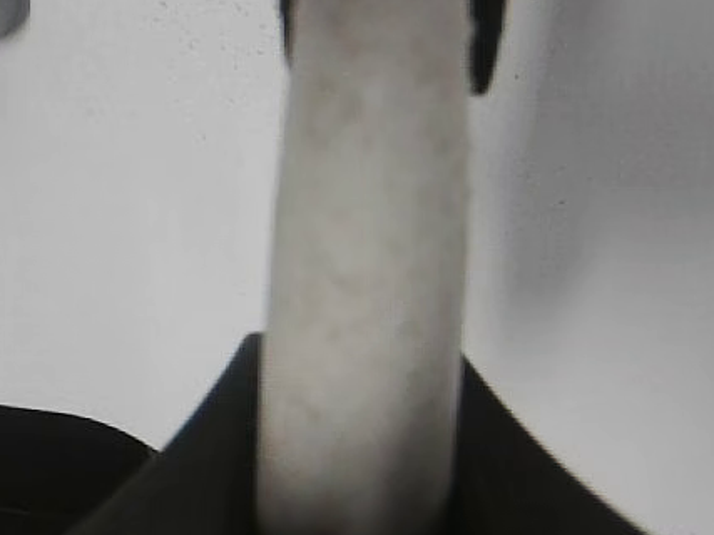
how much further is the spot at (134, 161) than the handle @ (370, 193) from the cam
15.9cm

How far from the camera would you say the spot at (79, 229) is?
23.5cm

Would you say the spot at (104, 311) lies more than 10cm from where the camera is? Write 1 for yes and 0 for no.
1

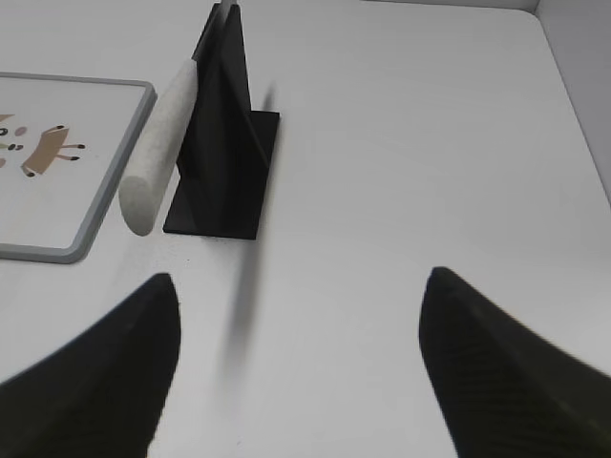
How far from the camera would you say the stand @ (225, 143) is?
37.6cm

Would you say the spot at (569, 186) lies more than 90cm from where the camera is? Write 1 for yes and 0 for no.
0

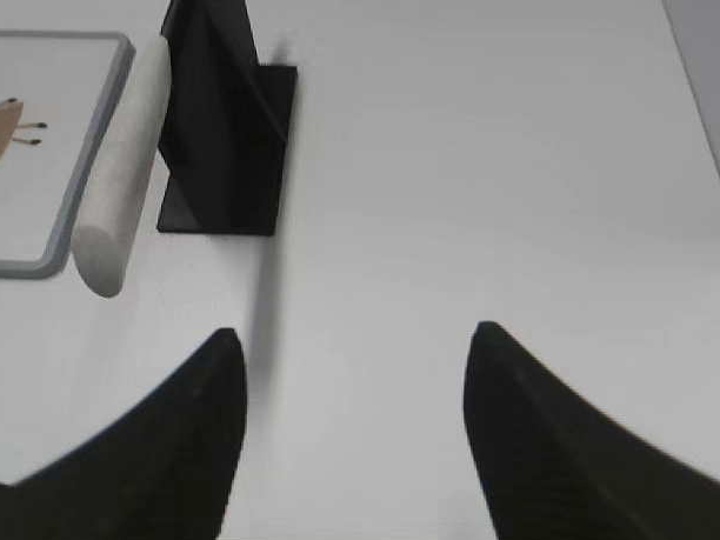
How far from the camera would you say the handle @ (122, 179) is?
23.1cm

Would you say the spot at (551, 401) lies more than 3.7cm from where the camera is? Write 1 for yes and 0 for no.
1

